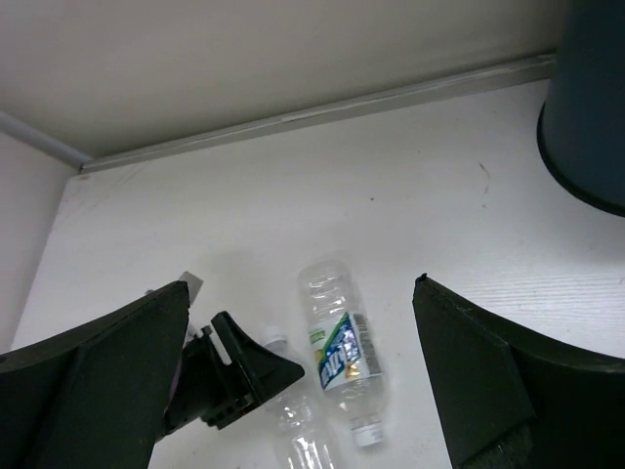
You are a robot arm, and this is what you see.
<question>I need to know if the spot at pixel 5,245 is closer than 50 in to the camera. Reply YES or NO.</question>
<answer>YES</answer>
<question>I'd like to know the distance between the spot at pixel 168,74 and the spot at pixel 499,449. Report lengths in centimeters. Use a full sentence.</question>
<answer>The estimated distance from the spot at pixel 499,449 to the spot at pixel 168,74 is 66.6 cm.</answer>
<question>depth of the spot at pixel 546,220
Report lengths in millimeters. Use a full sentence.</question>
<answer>From where the picture was taken, the spot at pixel 546,220 is about 433 mm away.</answer>
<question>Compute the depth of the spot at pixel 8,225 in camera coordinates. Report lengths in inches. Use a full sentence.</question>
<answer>The distance from the camera to the spot at pixel 8,225 is 29.0 in.</answer>
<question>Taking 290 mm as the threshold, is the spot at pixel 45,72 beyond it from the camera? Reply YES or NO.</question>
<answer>YES</answer>
